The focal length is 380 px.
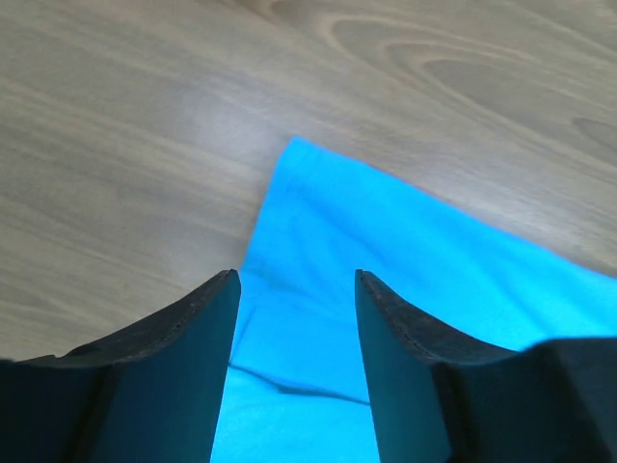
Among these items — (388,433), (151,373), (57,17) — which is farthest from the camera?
(57,17)

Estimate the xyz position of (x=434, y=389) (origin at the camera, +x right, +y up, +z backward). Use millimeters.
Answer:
(19, -24, -59)

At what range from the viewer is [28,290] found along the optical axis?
23.0 cm

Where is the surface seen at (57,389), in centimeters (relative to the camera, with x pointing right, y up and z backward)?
(-3.2, -1.9, -4.7)

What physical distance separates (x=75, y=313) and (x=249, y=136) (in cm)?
15.4

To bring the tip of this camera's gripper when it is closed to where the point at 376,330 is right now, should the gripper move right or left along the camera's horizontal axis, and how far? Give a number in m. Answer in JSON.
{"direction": "right", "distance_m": 0.024}

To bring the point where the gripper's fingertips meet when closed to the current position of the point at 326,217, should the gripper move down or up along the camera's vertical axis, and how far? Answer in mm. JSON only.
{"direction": "up", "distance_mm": 28}

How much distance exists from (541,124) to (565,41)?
0.155ft

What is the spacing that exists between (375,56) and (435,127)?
0.05 metres

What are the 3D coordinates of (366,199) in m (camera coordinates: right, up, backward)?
(0.033, 0.022, -0.224)

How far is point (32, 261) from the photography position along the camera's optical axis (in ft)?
0.75

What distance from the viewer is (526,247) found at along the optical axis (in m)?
0.23

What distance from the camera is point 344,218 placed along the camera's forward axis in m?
0.23

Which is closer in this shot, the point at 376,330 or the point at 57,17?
the point at 376,330

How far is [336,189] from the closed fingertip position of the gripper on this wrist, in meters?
0.09

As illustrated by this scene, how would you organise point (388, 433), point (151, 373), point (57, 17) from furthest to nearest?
point (57, 17) → point (388, 433) → point (151, 373)

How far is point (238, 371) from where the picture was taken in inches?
9.38

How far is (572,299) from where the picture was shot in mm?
234

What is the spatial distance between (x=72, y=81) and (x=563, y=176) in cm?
29.3

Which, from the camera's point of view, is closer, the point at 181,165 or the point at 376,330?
the point at 376,330

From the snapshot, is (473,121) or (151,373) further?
(473,121)

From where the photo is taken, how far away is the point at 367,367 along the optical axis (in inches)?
4.94

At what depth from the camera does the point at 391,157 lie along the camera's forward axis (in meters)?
0.22

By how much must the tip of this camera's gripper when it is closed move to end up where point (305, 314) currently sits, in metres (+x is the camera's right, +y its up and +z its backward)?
(0.002, -0.032, -0.084)

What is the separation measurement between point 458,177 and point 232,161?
0.440 feet

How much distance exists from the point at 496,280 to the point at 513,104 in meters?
0.10

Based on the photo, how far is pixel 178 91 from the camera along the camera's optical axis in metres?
0.21
